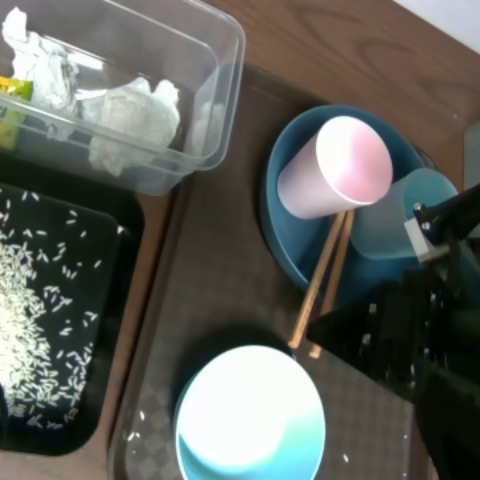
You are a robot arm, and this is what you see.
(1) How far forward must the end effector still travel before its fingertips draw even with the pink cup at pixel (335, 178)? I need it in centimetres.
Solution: 26.7 cm
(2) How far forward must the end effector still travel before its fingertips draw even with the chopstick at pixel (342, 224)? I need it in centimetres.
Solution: 28.9 cm
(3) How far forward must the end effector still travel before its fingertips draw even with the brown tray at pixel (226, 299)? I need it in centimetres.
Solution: 24.6 cm
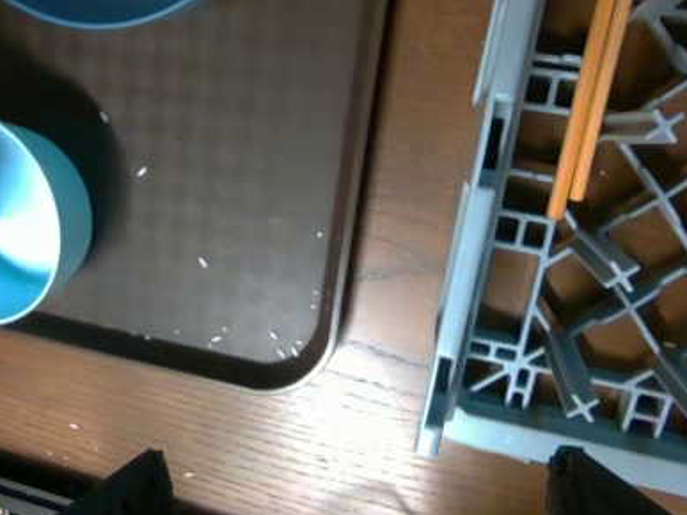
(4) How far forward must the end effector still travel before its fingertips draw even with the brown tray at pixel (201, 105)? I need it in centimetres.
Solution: 25.7 cm
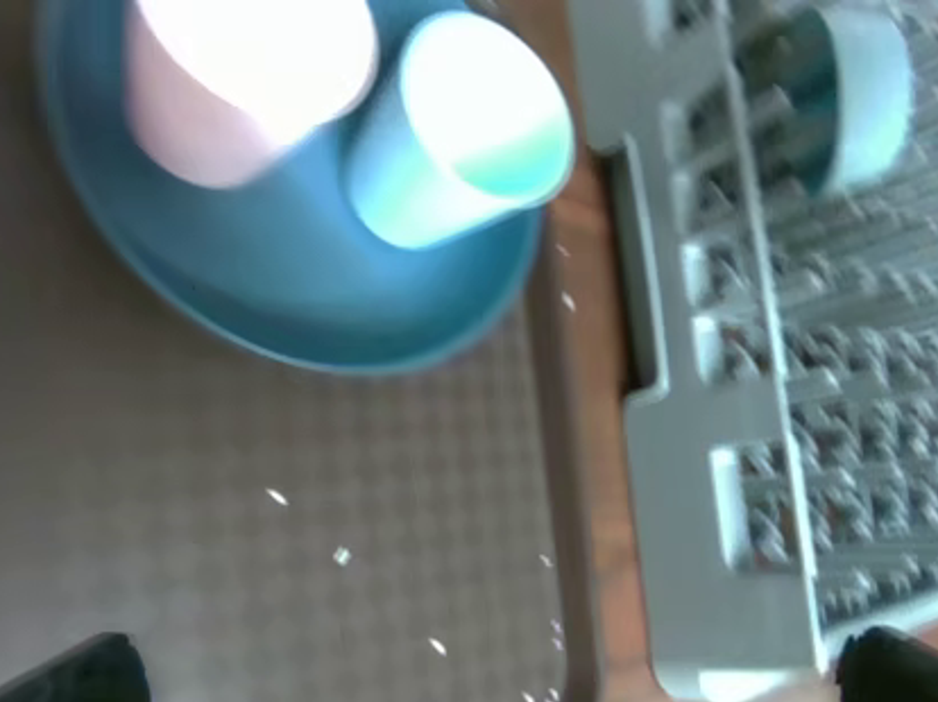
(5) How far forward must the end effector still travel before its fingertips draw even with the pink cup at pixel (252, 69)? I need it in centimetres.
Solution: 18.5 cm
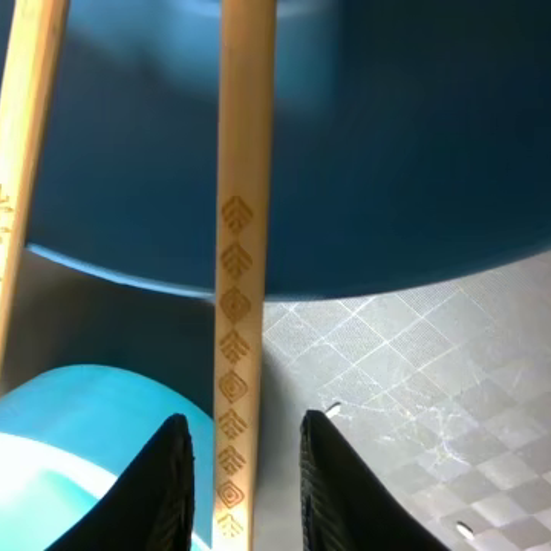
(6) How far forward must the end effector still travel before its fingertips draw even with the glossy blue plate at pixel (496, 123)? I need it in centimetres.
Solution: 1.2 cm
